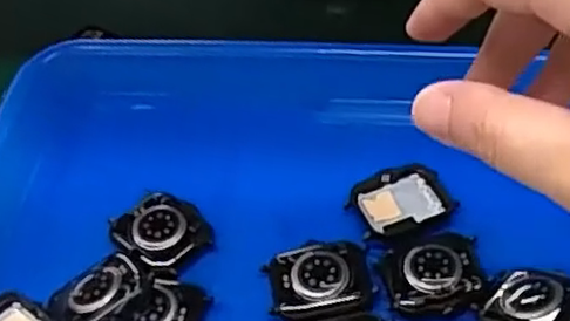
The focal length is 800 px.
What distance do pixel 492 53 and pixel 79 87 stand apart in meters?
0.26

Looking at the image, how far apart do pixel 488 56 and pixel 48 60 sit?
27.3cm

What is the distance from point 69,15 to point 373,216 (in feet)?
4.71

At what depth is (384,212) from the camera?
37.3 cm

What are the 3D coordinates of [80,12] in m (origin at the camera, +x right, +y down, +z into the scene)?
(-0.429, -0.312, 1.693)

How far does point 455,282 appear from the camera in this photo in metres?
0.34

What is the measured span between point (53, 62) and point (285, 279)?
0.17m

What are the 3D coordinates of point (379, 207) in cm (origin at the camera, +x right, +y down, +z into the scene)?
(4.5, 2.2, 37.5)

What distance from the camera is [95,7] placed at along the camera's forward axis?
67.64 inches

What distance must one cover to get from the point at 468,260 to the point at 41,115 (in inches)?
8.89

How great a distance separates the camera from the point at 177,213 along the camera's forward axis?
374 mm

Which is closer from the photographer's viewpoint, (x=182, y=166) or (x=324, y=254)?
(x=324, y=254)

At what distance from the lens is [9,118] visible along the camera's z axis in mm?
403

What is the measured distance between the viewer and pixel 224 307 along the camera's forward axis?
0.35 m

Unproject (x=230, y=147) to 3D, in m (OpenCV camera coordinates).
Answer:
(-0.029, -0.007, 0.435)

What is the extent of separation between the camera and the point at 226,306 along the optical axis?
0.35 m

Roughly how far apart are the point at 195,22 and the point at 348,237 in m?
1.53

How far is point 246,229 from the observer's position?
378 mm

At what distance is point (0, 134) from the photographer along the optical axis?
39.6 cm
